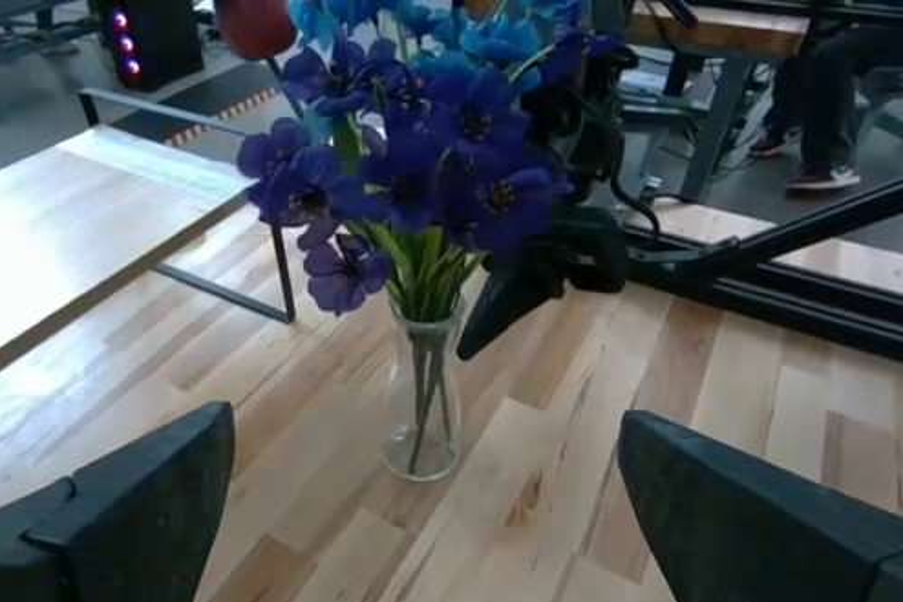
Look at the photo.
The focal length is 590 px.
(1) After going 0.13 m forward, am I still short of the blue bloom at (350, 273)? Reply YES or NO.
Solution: YES
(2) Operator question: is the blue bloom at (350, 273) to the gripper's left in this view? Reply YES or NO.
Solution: YES
